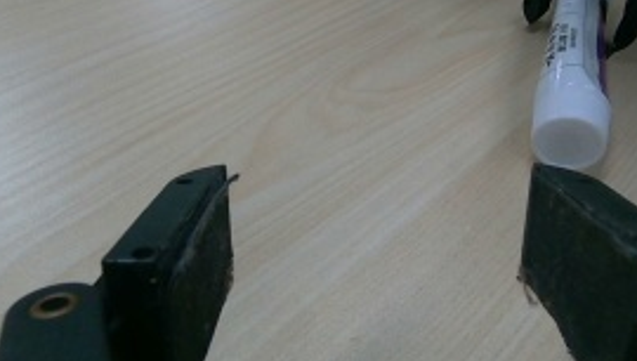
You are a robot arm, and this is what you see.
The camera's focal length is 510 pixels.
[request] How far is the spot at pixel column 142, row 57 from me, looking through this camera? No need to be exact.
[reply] Approximately 25 centimetres.
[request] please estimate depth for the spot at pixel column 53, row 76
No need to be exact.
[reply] Approximately 24 centimetres.
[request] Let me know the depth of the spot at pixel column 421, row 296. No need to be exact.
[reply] Approximately 16 centimetres.
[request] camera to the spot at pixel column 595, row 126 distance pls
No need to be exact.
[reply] Approximately 19 centimetres.
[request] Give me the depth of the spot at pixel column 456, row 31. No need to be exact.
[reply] Approximately 28 centimetres.
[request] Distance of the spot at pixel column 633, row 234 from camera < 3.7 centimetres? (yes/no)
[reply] No.
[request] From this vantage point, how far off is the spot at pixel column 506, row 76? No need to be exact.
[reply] Approximately 25 centimetres.
